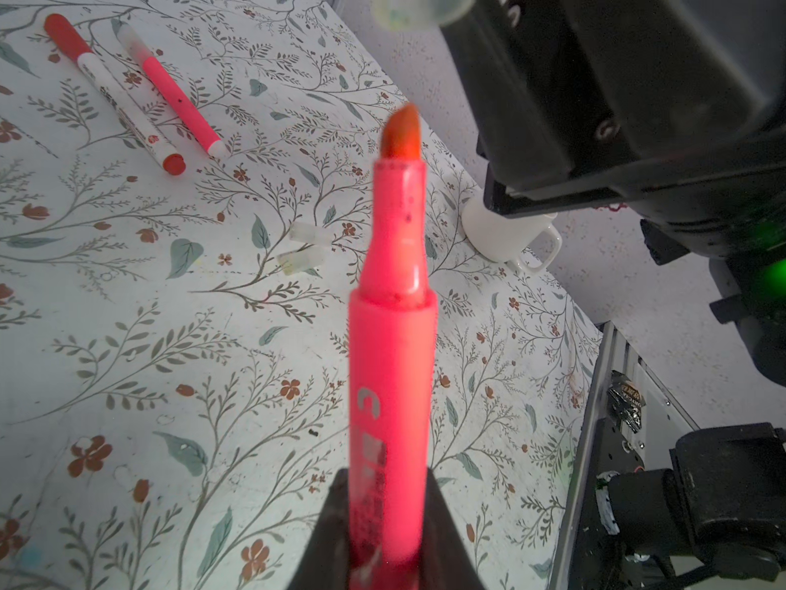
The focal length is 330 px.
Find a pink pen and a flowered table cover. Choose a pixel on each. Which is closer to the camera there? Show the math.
Pink pen: pixel (138, 50), depth ~ 28.8 cm
Flowered table cover: pixel (141, 367), depth ~ 19.3 cm
Compare the depths: 19.3 < 28.8
Closer to the camera: flowered table cover
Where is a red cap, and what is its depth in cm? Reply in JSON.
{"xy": [58, 28], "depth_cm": 25.4}
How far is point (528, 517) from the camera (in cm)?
28.7
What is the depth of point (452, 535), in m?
0.066
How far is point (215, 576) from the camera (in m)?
0.168
